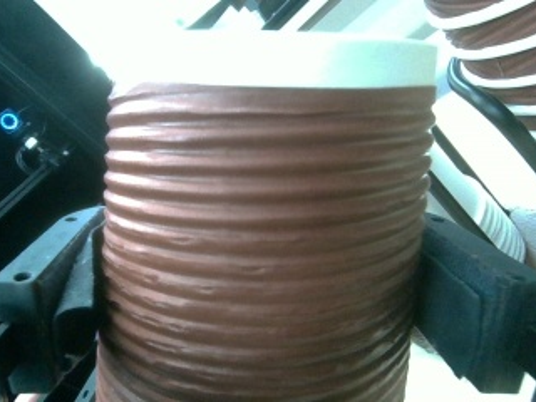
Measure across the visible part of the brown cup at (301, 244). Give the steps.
Real span ≈ 6.4 cm
Edge pixels: (105, 243), (420, 245)
Span in the image = √((420 − 105)² + (245 − 243)²) = 315 px
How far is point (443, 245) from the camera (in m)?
0.078
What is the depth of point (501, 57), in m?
0.126
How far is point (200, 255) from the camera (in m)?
0.061
